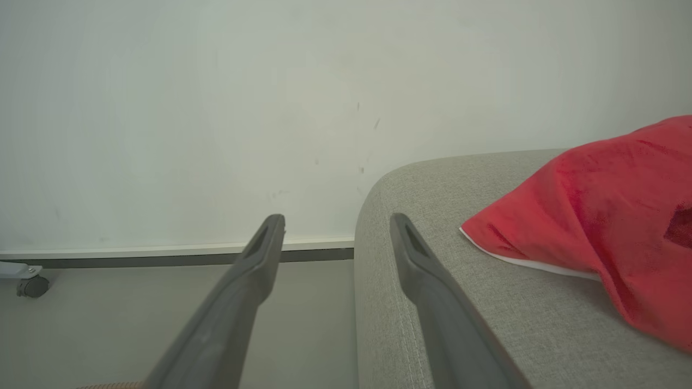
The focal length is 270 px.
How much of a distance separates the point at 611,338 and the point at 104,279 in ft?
3.239

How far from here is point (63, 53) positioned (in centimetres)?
45.0

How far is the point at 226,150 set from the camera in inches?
21.07

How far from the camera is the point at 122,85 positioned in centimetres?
47.7

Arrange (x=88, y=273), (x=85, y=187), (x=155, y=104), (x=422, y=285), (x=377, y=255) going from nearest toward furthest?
1. (x=422, y=285)
2. (x=377, y=255)
3. (x=155, y=104)
4. (x=85, y=187)
5. (x=88, y=273)

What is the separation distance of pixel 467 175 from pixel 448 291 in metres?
0.273

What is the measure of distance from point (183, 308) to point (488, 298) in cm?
66.7

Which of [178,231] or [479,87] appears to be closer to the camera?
[479,87]

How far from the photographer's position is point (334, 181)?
22.11 inches

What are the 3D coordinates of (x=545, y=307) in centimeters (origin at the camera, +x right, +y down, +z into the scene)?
(12.9, 7.3, 16.2)

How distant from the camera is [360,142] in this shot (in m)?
0.519

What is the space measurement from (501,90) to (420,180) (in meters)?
0.273

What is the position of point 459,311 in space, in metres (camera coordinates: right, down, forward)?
(0.029, 0.030, 0.066)

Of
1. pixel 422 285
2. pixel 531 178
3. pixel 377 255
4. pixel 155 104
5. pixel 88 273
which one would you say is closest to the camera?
pixel 422 285

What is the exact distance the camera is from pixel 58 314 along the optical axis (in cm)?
58.8

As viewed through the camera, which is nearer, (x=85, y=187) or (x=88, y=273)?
(x=85, y=187)

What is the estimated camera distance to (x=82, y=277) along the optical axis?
687 millimetres

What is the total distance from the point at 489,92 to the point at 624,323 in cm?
42.0

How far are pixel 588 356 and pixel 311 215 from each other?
0.524 metres

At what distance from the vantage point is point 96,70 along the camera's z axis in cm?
46.5

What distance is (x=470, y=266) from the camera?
20.4cm

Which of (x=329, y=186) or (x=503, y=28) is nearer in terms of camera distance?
(x=503, y=28)

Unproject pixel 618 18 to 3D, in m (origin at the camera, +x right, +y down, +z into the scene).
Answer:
(0.427, -0.277, 0.399)
